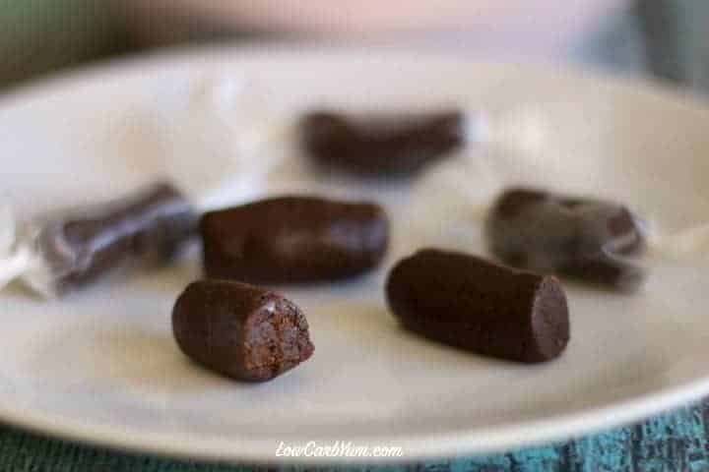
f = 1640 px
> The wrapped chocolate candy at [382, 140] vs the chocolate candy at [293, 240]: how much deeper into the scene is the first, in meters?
0.055
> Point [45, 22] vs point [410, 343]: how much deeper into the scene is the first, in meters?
0.186
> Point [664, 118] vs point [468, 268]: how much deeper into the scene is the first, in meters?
0.078
